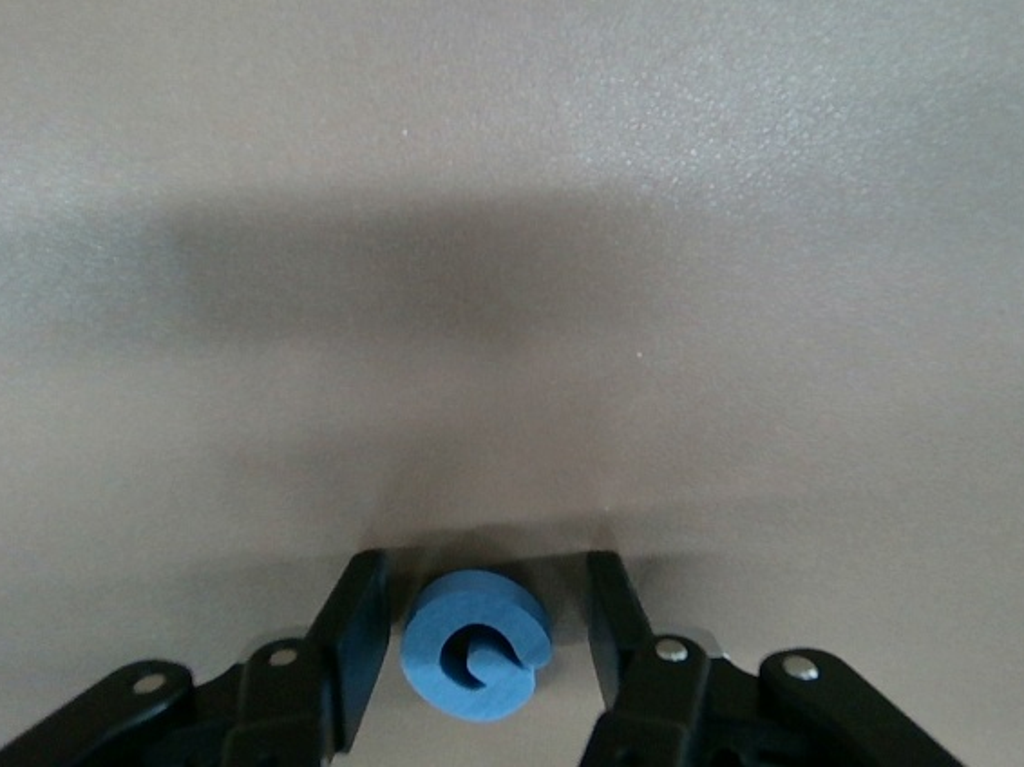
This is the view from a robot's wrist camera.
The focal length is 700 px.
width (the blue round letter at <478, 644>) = 1.2 inches
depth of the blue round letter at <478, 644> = 5.9 inches
